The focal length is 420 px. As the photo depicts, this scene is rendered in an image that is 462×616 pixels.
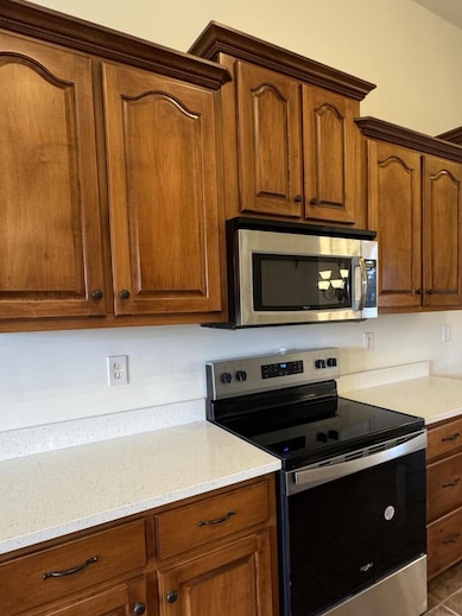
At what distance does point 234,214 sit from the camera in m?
1.68

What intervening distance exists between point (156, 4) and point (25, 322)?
1.49 m

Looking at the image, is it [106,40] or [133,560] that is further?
[106,40]

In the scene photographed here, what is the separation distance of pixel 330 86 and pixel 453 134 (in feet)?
3.91

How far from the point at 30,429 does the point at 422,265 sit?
2045 millimetres

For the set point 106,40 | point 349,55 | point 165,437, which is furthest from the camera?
point 349,55

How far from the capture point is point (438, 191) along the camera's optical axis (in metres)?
2.34

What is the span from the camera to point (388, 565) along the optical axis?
1.66m

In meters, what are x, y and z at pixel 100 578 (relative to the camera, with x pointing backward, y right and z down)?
(-1.16, -0.36, 0.75)

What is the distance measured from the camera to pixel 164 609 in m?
1.24

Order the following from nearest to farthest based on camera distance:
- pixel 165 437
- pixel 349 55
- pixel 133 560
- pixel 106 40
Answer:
pixel 133 560
pixel 106 40
pixel 165 437
pixel 349 55

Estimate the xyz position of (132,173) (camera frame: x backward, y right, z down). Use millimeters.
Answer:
(-1500, -325, -447)

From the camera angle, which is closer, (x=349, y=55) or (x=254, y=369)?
(x=254, y=369)

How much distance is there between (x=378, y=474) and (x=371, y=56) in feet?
7.86

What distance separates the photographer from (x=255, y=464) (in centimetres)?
138

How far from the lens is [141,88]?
1.52 meters

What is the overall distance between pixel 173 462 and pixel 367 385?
1.45 meters

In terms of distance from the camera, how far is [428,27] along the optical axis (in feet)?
9.34

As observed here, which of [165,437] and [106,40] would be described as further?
[165,437]

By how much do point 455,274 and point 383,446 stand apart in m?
1.35

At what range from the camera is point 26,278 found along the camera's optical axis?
135 centimetres

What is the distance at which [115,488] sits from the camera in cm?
128

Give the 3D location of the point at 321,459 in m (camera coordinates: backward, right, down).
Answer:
(-1.45, 0.33, 0.55)
